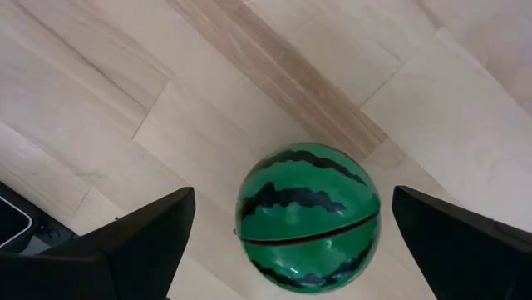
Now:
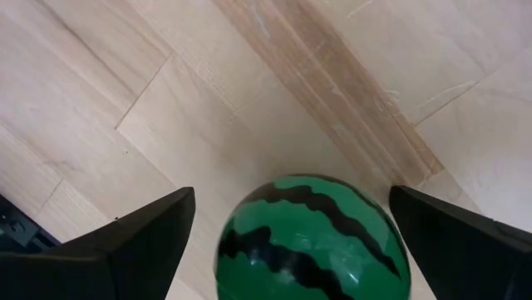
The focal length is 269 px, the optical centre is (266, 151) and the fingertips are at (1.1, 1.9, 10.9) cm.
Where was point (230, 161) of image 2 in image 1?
[226, 152]
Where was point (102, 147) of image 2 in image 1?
[123, 155]
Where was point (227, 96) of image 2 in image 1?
[218, 102]
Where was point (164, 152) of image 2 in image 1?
[172, 152]
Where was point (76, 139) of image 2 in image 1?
[103, 153]
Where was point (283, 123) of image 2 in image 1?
[263, 116]
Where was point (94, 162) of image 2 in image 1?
[116, 168]
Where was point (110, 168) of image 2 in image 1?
[130, 172]
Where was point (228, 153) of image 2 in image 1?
[223, 146]
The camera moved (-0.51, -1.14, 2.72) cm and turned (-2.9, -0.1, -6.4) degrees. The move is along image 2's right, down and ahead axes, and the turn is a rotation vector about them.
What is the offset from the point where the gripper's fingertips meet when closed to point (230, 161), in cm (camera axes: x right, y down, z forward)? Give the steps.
In image 1: (226, 152)
Lens distortion: small
With the camera's turn undone = (226, 152) rotated by (2.9, 0.1, 6.4) degrees = (227, 134)
Shift in y = 134 - 161 = -27 px
Pixels from centre = 134 - 151 = -17 px
Depth = (focal length * move down - pixels from centre * move ahead) / shift = (269 * (-1.14) - (-17) * 2.72) / (-27) = (-306.66 - (-46.24)) / (-27) = -260.42 / (-27) = 9.6 cm
Right of the camera = (x - centre x) * depth / focal length = (230 - 266) * 9.6 / 269 = -1.3 cm
Down from the camera = (y - centre y) * depth / focal length = (161 - 151) * 9.6 / 269 = 0.4 cm
From the fingertips = (right, down, depth) - fingertips = (-1.3, 0.4, 9.6) - (1.1, 1.9, 10.9) = (-2.4, -1.5, -1.3) cm
Between the fingers? no
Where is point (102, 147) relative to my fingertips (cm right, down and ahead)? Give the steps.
In image 1: (123, 155)
Lens distortion: small
With the camera's turn undone = (123, 155) rotated by (2.9, 0.1, 6.4) degrees = (125, 125)
Shift in x = 125 - 102 = 23 px
Pixels from centre = 125 - 266 = -141 px
Depth = (focal length * move right - pixels from centre * move ahead) / shift = (269 * (-0.51) - (-141) * 2.72) / 23 = (-137.19 - (-383.52)) / 23 = 246.33 / 23 = 10.7 cm
Right of the camera = (x - centre x) * depth / focal length = (102 - 266) * 10.7 / 269 = -6.5 cm
Down from the camera = (y - centre y) * depth / focal length = (147 - 151) * 10.7 / 269 = -0.2 cm
From the fingertips = (right, down, depth) - fingertips = (-6.5, -0.2, 10.7) - (1.1, 1.9, 10.9) = (-7.6, -2.1, -0.2) cm
Between the fingers? no
